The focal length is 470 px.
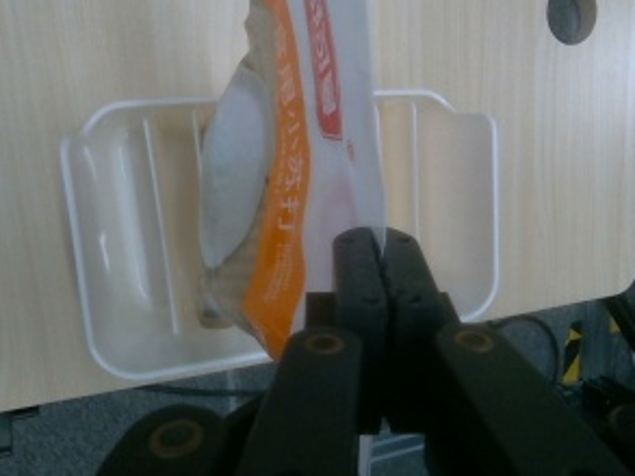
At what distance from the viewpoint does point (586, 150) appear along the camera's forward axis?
39.6cm

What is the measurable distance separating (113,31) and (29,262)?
0.512ft

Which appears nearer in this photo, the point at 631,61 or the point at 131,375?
the point at 131,375

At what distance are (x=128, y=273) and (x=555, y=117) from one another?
1.154 ft

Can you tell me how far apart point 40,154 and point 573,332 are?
4.013 feet

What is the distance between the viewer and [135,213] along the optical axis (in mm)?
313

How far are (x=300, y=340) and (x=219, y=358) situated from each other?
0.845 ft

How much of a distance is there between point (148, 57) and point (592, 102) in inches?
13.80

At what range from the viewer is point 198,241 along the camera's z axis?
0.327m

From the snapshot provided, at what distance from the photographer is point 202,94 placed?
0.311 meters

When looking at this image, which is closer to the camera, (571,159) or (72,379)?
(72,379)

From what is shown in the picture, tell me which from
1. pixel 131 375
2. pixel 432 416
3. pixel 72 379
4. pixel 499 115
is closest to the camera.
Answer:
pixel 432 416

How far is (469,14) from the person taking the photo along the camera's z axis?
13.70 inches

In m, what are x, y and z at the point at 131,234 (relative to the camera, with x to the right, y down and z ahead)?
(-0.124, -0.002, 0.315)

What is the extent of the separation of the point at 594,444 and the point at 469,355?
0.065 feet

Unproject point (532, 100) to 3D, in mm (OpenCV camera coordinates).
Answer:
(173, -111, 374)

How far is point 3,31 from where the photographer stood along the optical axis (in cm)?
27.8

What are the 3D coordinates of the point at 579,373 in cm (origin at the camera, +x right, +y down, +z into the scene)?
(67.4, 34.8, 119.2)

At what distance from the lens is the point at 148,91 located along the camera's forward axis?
30.3 cm

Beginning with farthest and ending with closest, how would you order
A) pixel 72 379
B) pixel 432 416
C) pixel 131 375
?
pixel 72 379
pixel 131 375
pixel 432 416

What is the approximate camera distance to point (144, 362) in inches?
11.55

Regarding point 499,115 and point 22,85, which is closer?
point 22,85

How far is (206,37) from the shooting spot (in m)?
0.306
